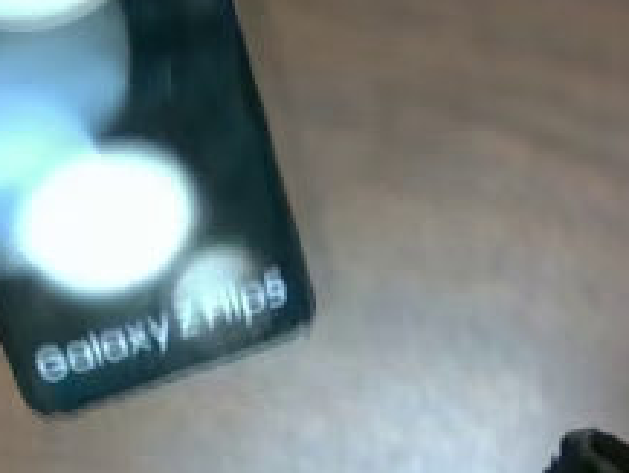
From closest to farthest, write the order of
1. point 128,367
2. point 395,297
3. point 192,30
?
point 192,30, point 128,367, point 395,297

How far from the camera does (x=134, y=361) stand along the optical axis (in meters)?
0.217

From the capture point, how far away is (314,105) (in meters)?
0.216

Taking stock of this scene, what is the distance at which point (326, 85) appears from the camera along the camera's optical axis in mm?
215

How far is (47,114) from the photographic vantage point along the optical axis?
0.190 metres

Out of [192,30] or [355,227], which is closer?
[192,30]

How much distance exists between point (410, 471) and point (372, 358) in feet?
0.119

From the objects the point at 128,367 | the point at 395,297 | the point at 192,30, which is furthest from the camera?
the point at 395,297

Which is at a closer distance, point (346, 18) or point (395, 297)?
point (346, 18)

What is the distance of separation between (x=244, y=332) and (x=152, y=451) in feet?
0.139

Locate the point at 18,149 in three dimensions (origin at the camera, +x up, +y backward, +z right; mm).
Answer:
(18, -191, -62)

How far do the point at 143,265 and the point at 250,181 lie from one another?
3.0 centimetres

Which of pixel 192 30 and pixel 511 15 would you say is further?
pixel 511 15

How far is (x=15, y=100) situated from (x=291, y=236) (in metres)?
0.070

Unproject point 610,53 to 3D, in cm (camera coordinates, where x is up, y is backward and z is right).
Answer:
(4.3, -23.3, 6.7)

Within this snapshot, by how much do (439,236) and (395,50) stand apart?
4.8 cm

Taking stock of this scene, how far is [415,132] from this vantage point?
0.226 m

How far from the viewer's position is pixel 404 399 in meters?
0.253

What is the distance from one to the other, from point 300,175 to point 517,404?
89 mm

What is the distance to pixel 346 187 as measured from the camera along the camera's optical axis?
22.6 centimetres

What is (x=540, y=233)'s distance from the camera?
0.246 meters

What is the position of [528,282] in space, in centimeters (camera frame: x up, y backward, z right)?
(-1.1, -25.0, 5.1)

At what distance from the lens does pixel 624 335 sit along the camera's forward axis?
0.870ft
